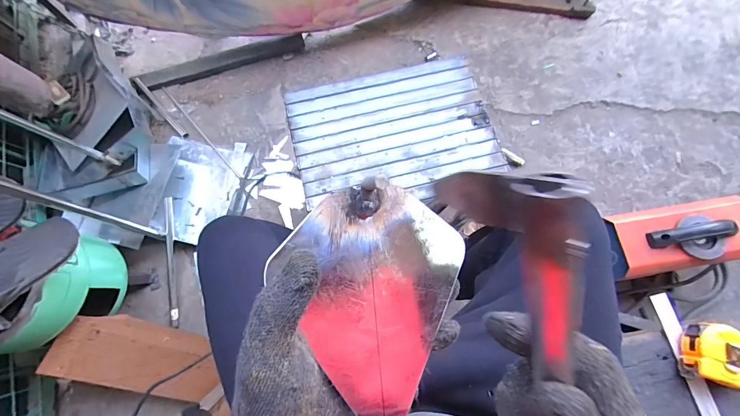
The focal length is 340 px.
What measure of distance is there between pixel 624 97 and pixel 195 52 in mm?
1362

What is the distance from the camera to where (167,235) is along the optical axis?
2.855ft

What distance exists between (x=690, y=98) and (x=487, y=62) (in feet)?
2.053

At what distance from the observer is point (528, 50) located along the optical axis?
3.624 ft

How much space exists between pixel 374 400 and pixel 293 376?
0.233ft

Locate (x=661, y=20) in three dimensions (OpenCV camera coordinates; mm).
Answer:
(954, -613, 1111)

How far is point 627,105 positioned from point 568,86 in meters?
0.184

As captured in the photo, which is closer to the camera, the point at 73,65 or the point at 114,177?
the point at 114,177

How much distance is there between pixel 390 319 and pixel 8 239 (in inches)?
27.82

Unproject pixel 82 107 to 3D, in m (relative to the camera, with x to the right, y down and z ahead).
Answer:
(-0.770, -0.269, 0.912)

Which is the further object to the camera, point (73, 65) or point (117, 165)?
point (73, 65)

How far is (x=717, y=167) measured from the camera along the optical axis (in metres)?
0.965

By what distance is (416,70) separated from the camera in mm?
631

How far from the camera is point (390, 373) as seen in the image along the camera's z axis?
0.732 feet

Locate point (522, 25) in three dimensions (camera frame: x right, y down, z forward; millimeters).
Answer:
(504, -604, 1121)

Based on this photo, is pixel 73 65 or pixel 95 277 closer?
pixel 95 277

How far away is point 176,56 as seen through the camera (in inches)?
42.50

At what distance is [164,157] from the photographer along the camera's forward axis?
0.964 m

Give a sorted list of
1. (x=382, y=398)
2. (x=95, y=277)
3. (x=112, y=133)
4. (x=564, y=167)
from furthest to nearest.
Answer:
(x=564, y=167)
(x=112, y=133)
(x=95, y=277)
(x=382, y=398)

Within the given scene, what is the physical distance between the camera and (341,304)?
0.681 ft

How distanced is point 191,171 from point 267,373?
3.225 ft

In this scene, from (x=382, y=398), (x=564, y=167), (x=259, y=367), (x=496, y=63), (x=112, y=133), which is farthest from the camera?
(x=496, y=63)

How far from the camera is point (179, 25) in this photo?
94.7cm
